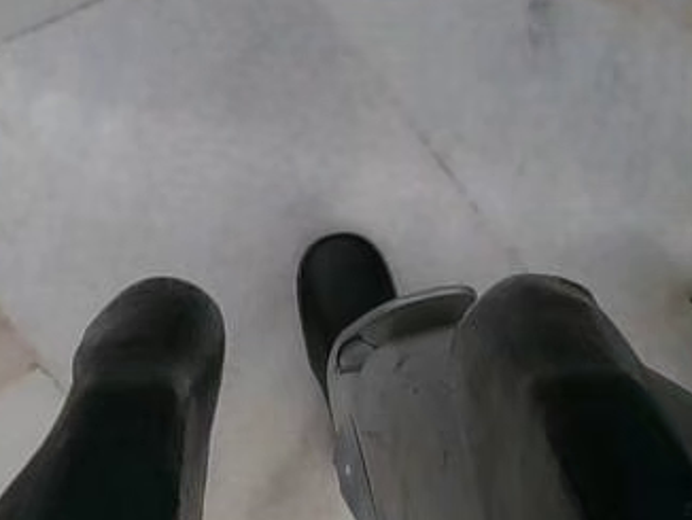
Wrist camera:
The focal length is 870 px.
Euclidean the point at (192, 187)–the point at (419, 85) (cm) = 17
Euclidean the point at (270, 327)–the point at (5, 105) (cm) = 24
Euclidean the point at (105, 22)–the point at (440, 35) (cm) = 23
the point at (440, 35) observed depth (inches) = 24
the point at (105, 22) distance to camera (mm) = 582
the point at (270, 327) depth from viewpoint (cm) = 61
